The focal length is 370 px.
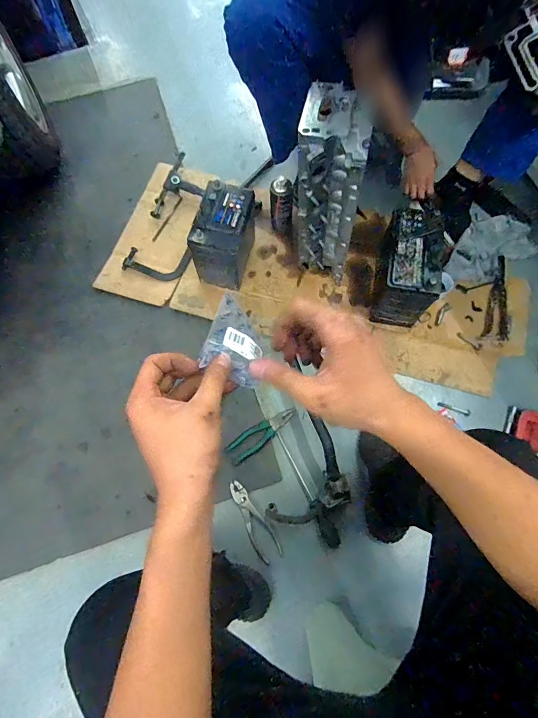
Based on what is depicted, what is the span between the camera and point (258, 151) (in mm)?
1258

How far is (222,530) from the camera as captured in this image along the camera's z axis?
2.809 ft

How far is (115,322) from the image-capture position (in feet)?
3.45

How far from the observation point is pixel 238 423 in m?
0.91

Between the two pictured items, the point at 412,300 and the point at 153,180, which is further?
the point at 153,180

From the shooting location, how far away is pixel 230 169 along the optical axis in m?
1.28

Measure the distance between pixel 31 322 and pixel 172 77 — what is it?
1068 mm

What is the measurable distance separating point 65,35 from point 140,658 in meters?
2.11

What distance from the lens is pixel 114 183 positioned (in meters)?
1.22

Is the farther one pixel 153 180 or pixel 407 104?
pixel 153 180

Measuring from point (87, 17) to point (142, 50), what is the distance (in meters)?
0.34

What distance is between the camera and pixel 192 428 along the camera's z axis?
12.14 inches

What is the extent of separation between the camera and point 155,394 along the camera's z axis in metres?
0.33

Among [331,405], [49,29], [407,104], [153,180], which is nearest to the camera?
[331,405]

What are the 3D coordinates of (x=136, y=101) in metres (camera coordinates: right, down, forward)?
(-0.497, -0.966, 1.371)

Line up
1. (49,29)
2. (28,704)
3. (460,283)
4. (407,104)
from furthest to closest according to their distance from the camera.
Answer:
(49,29), (460,283), (407,104), (28,704)

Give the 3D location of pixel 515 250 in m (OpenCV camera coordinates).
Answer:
(0.727, -0.319, 1.077)

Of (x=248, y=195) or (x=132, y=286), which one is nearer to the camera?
(x=248, y=195)

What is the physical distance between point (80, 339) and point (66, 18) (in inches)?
59.08

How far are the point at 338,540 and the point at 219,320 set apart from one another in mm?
720

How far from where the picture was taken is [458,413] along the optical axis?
943mm

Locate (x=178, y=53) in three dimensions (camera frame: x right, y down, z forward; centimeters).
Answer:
(-35.4, -119.3, 142.9)

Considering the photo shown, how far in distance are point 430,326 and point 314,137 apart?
0.59 meters
